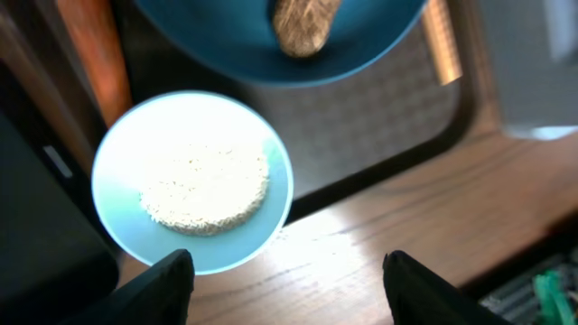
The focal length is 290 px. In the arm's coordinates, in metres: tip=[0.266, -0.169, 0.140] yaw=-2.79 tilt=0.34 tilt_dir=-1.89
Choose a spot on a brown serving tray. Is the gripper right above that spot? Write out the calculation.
Brown serving tray: pixel (379, 126)
Going straight down, the gripper lands at: (252, 174)
Offset right in the image: about 0.107 m
Offset up in the image: about 0.034 m
Image right, in the arm's axes = (cos(yaw), sin(yaw)) = (cos(-2.79), sin(-2.79)) = (-0.939, -0.344)
Image up, in the arm's axes = (-sin(yaw), cos(yaw)) = (0.344, -0.939)
Move = offset right * image right + offset up * image up = 0.107 * (-0.939, -0.344) + 0.034 * (0.344, -0.939) = (-0.089, -0.069) m
Goal = tip + move = (0.266, -0.169) + (-0.089, -0.069) = (0.177, -0.238) m
Distance to move = sqrt((-0.089)^2 + (-0.069)^2) = 0.113 m
Lined up (within 0.02 m)? 0.113 >= 0.02, so no
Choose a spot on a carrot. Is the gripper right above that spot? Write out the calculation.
Carrot: pixel (90, 54)
Going straight down, the gripper lands at: (252, 174)
Offset right in the image: about -0.097 m
Offset up in the image: about 0.081 m
Image right, in the arm's axes = (cos(yaw), sin(yaw)) = (cos(-2.79), sin(-2.79)) = (-0.939, -0.344)
Image up, in the arm's axes = (-sin(yaw), cos(yaw)) = (0.344, -0.939)
Move = offset right * image right + offset up * image up = -0.097 * (-0.939, -0.344) + 0.081 * (0.344, -0.939) = (0.119, -0.043) m
Goal = tip + move = (0.266, -0.169) + (0.119, -0.043) = (0.385, -0.212) m
Distance to move = sqrt(0.119^2 + (-0.043)^2) = 0.127 m
Lined up (within 0.02 m)? 0.127 >= 0.02, so no
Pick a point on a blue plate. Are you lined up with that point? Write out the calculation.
Blue plate: pixel (262, 54)
Going straight down, the gripper lands at: (252, 174)
Offset right in the image: about 0.008 m
Offset up in the image: about 0.086 m
Image right, in the arm's axes = (cos(yaw), sin(yaw)) = (cos(-2.79), sin(-2.79)) = (-0.939, -0.344)
Image up, in the arm's axes = (-sin(yaw), cos(yaw)) = (0.344, -0.939)
Move = offset right * image right + offset up * image up = 0.008 * (-0.939, -0.344) + 0.086 * (0.344, -0.939) = (0.022, -0.084) m
Goal = tip + move = (0.266, -0.169) + (0.022, -0.084) = (0.288, -0.253) m
Distance to move = sqrt(0.022^2 + (-0.084)^2) = 0.087 m
Lined up (within 0.02 m)? 0.087 >= 0.02, so no
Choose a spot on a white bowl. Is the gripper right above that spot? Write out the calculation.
White bowl: pixel (195, 181)
Going straight down, the gripper lands at: (252, 174)
Offset right in the image: about -0.042 m
Offset up in the image: about -0.004 m
Image right, in the arm's axes = (cos(yaw), sin(yaw)) = (cos(-2.79), sin(-2.79)) = (-0.939, -0.344)
Image up, in the arm's axes = (-sin(yaw), cos(yaw)) = (0.344, -0.939)
Move = offset right * image right + offset up * image up = -0.042 * (-0.939, -0.344) + (-0.004) * (0.344, -0.939) = (0.038, 0.018) m
Goal = tip + move = (0.266, -0.169) + (0.038, 0.018) = (0.304, -0.151) m
Distance to move = sqrt(0.038^2 + 0.018^2) = 0.042 m
Lined up (within 0.02 m)? 0.042 >= 0.02, so no
